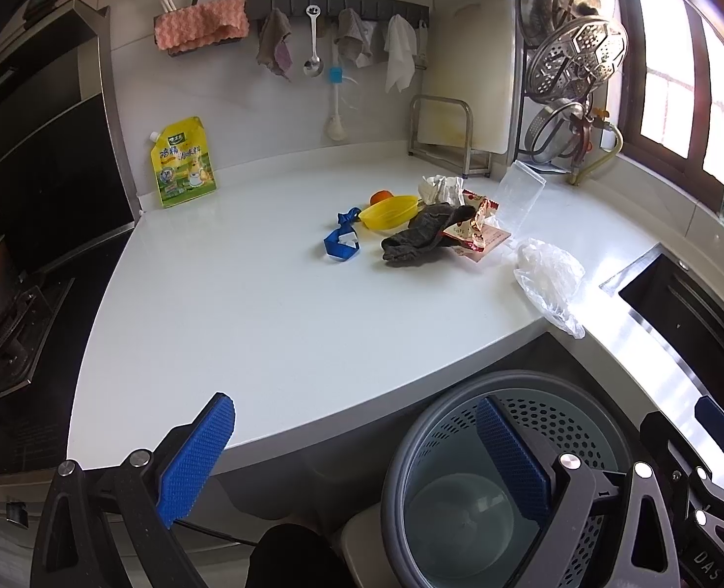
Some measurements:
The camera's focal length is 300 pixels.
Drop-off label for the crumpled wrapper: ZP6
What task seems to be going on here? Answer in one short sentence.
It looks like a pile of odds and ends is being cleared up, perhaps into the bin.
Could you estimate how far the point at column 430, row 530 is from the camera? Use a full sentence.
The z-distance from the camera to the point at column 430, row 530 is 34.3cm.
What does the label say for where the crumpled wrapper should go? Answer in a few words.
ZP6
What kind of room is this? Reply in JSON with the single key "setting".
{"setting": "kitchen"}
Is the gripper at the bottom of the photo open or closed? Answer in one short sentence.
The gripper is open.
